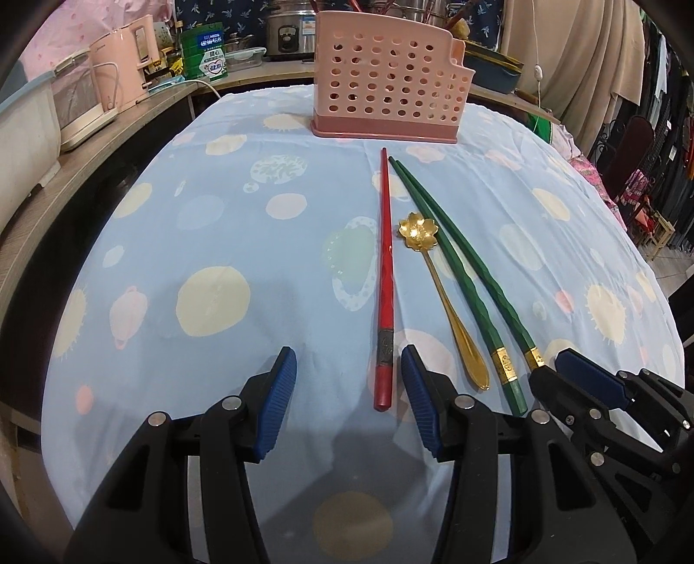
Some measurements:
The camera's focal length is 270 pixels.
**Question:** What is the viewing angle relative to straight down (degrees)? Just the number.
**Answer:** 35

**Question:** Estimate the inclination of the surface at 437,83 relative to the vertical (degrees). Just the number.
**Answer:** 2

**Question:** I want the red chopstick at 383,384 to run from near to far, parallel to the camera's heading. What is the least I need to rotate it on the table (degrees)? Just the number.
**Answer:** 0

